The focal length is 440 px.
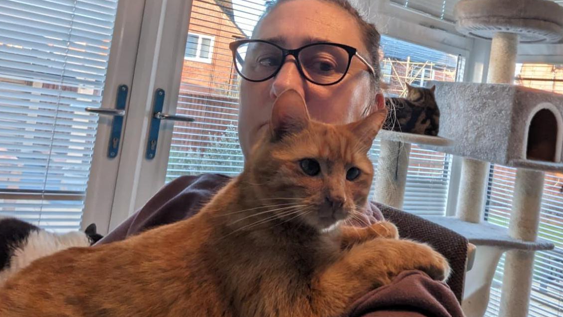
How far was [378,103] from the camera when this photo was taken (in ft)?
4.22

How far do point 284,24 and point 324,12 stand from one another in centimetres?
12

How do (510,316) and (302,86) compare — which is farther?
(510,316)

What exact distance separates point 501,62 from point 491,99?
55 centimetres

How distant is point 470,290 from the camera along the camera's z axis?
3.04 metres

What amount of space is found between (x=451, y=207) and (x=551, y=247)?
1038 mm

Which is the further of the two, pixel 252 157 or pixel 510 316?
pixel 510 316

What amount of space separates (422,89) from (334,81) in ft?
6.48

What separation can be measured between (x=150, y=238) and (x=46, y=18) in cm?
182

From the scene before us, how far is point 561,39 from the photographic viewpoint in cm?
345

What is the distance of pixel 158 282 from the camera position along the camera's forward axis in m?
0.81

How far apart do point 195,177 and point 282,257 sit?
90 cm

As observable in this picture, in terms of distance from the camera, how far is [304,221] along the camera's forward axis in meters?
0.86

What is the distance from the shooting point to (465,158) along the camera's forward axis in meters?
3.41

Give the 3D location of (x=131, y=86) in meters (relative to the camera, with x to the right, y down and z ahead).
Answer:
(-0.84, -0.40, 2.46)

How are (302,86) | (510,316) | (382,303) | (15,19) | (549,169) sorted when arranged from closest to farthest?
(382,303), (302,86), (15,19), (549,169), (510,316)

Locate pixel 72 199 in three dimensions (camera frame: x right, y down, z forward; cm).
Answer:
(-113, 22, 237)

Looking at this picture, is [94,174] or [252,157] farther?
[94,174]

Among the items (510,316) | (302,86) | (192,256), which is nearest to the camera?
(192,256)

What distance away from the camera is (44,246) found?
119 centimetres

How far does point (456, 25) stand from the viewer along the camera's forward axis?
340cm

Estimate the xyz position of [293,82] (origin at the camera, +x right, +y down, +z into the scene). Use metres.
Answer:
(0.03, -0.20, 1.16)

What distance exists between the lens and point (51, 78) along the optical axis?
2.26 meters
